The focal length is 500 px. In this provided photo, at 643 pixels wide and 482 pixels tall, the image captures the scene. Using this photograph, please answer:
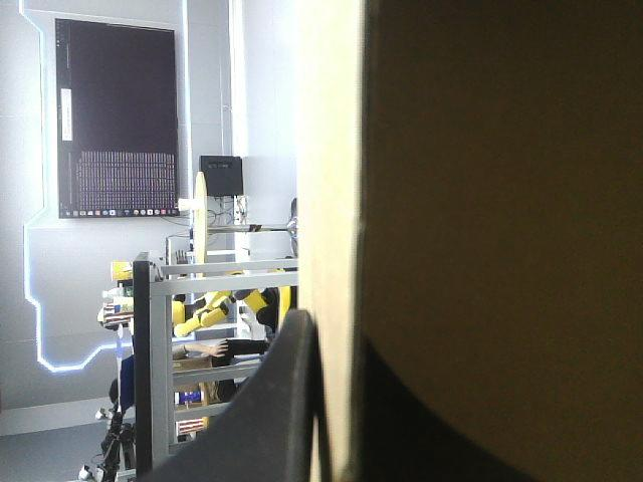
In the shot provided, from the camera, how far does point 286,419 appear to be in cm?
7.3

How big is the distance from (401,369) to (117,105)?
4111 mm

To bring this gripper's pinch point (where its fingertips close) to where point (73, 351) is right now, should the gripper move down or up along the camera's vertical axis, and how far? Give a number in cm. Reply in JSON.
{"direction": "down", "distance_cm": 97.5}

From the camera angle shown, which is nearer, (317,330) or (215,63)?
(317,330)

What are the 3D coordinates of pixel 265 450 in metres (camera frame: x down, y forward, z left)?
(0.030, 0.065, 0.007)

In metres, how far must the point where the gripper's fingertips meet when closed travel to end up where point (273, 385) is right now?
0.04

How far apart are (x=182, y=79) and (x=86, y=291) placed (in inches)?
70.24

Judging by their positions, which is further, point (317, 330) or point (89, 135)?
point (89, 135)

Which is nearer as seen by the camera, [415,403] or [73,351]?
[415,403]

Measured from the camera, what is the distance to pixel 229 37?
4072 millimetres

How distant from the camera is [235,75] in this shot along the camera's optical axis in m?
3.98

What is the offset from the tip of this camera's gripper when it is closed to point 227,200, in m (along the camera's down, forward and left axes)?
(-0.155, 3.706, 0.695)

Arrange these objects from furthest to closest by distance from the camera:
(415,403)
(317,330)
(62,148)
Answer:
(62,148), (317,330), (415,403)

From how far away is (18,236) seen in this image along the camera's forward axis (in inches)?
142.51

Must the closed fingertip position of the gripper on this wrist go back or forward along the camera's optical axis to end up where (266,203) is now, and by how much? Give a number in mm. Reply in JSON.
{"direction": "forward", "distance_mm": 3248}

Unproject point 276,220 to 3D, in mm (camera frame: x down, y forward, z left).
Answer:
(27, 3196, 263)

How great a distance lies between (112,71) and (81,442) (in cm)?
266.2

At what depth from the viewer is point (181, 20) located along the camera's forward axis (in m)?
3.96

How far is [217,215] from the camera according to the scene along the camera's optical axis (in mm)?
3806

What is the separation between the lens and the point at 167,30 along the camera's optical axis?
12.861 ft

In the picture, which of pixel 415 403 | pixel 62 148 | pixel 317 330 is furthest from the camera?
pixel 62 148

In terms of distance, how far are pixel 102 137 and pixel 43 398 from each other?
1.97m

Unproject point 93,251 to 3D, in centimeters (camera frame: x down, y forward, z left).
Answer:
(26.6, 376.1, 168.0)

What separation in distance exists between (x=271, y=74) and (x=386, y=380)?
3.32 meters

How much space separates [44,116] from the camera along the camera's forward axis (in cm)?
367.7

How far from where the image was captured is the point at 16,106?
11.898ft

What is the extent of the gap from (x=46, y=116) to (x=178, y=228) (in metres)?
1.24
